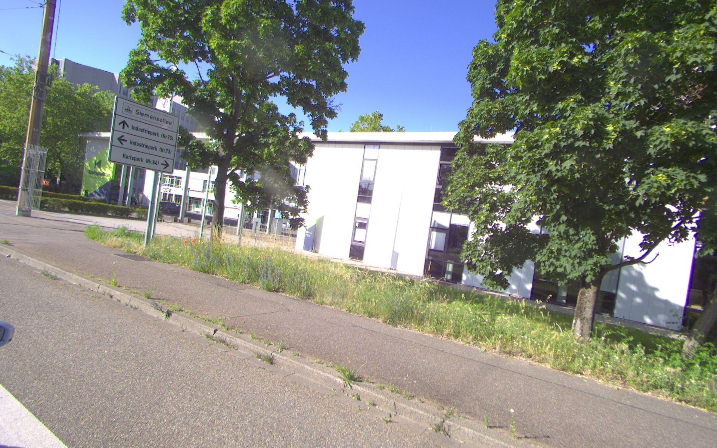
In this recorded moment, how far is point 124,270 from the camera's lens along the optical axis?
8.01 meters

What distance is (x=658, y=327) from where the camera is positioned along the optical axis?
16.3 metres

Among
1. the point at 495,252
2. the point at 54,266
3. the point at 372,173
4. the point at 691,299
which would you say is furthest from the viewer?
the point at 372,173

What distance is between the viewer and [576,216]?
20.0 feet

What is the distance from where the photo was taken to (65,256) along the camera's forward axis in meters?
8.69

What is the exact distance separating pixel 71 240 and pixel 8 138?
42889 millimetres

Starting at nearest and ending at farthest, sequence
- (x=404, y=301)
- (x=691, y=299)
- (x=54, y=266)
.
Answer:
(x=404, y=301) < (x=54, y=266) < (x=691, y=299)

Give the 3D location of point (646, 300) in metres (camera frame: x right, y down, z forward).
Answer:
(12.88, 2.88, 16.59)

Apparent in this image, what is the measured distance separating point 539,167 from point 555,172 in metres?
0.23

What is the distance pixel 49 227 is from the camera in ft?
49.5

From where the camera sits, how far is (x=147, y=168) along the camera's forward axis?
11.1 m

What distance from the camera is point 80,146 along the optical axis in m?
49.1

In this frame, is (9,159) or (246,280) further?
(9,159)

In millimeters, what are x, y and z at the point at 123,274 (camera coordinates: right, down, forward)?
(-4754, 792, 7384)

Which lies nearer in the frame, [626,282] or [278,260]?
[278,260]

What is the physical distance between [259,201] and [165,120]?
6.79 metres

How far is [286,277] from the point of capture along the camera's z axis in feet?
27.0

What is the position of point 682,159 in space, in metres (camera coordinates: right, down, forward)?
(4.00, -0.89, 4.58)

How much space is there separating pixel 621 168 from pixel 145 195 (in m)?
89.2

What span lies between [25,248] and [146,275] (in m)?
3.86

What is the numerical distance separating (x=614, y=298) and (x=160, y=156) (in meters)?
20.3

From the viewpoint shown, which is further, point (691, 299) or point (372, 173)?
point (372, 173)

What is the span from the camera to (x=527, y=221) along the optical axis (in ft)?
31.7
